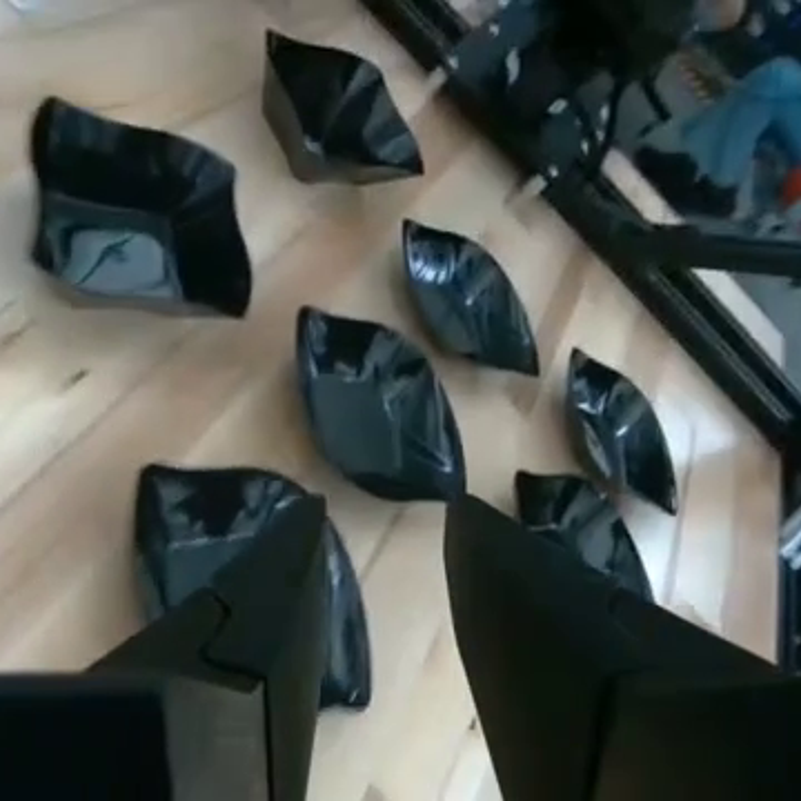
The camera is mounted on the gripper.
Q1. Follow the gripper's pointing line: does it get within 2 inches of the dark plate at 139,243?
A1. No

